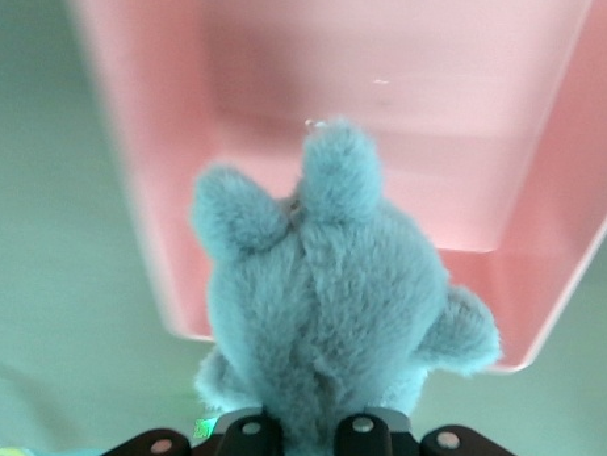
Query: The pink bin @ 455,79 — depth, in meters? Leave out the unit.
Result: 0.301
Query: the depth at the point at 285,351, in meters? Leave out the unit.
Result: 0.120
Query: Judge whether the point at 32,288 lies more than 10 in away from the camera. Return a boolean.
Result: true
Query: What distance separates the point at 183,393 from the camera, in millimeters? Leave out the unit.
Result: 655
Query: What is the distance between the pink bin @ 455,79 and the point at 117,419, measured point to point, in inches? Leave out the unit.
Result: 26.1
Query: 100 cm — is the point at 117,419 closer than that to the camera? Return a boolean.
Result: true
